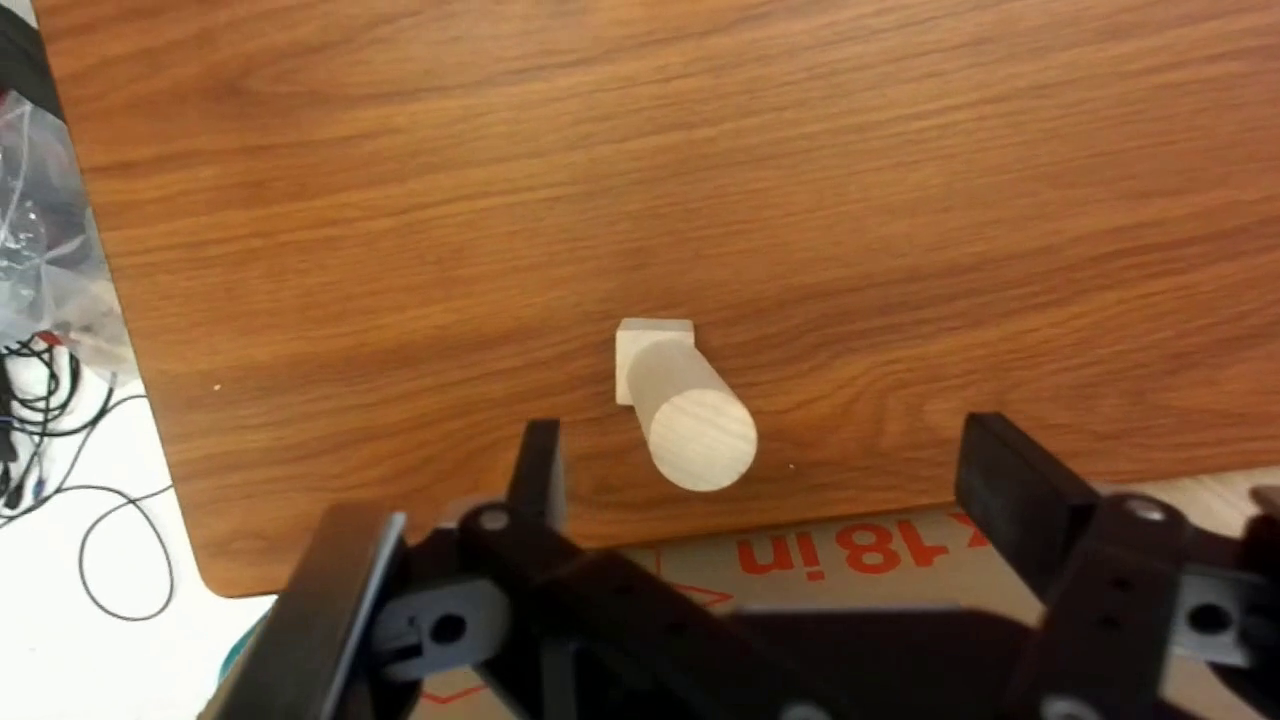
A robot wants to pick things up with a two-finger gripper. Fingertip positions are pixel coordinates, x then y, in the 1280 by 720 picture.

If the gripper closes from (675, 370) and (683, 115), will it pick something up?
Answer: No

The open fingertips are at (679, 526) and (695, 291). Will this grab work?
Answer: Yes

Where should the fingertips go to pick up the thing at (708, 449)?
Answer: [[653, 500], [715, 310]]

